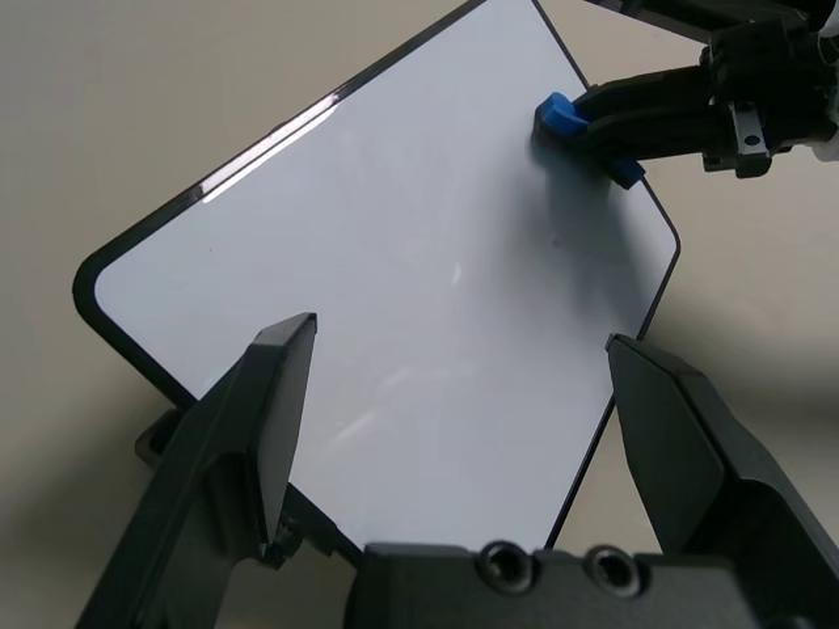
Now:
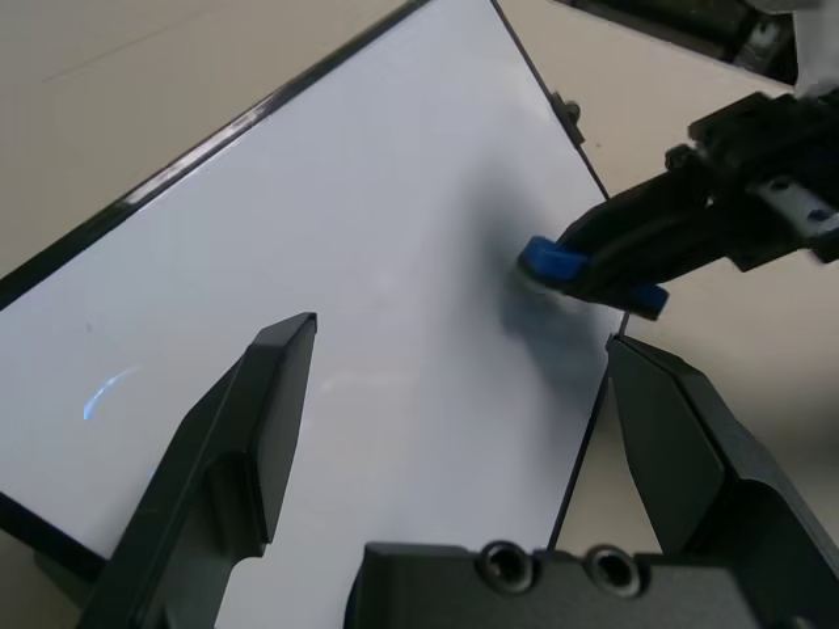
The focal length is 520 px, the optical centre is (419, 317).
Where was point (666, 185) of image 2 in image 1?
moved
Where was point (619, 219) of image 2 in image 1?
moved
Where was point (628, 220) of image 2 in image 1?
moved
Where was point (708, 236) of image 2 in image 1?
moved
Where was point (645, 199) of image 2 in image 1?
moved
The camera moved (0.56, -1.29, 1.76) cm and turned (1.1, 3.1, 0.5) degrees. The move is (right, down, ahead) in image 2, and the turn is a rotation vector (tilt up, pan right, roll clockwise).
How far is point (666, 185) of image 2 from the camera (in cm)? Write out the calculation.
Match in image 1: it moved, so can't triangulate
Depth by eye ~ 22.9 cm
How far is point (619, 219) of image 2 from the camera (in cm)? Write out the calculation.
Match in image 1: it moved, so can't triangulate
Depth by eye ~ 23.5 cm
